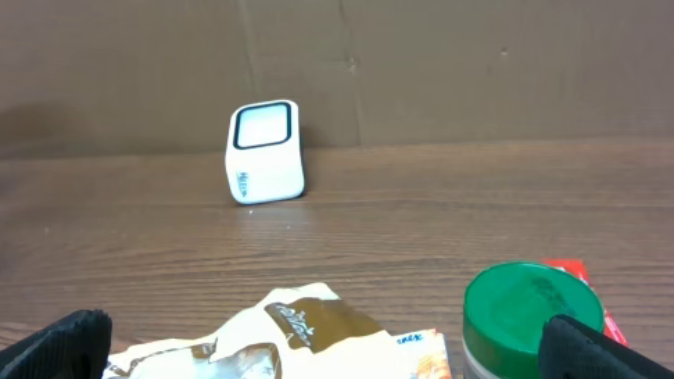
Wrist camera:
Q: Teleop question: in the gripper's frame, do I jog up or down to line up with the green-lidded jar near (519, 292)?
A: Down
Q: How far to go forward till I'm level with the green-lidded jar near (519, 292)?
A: 0.110 m
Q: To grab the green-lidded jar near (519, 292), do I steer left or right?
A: Right
